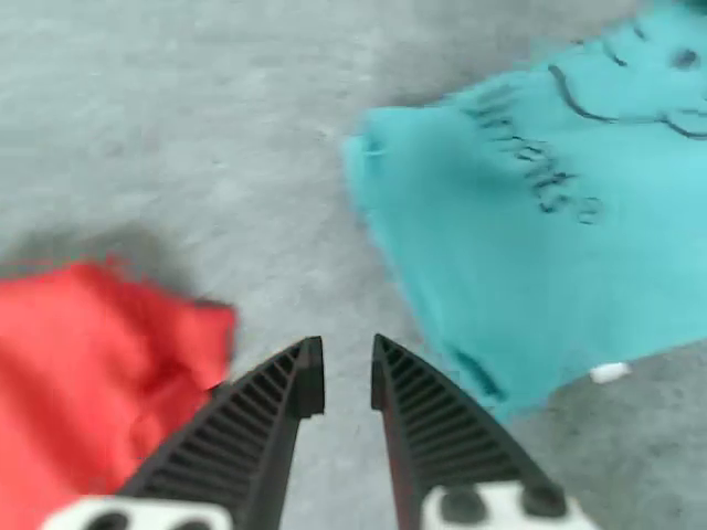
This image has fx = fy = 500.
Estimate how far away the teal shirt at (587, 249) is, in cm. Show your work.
Real span ≈ 14.6 cm
Edge pixels: (517, 70), (630, 359)
Span in the image = √((630 − 517)² + (359 − 70)²) = 310 px
Distance from the camera = focal length × real span / span in the image = 500 × 14.6 / 310 = 23.5 cm
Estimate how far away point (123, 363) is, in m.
0.203
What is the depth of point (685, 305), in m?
0.229
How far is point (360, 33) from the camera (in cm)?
25.5
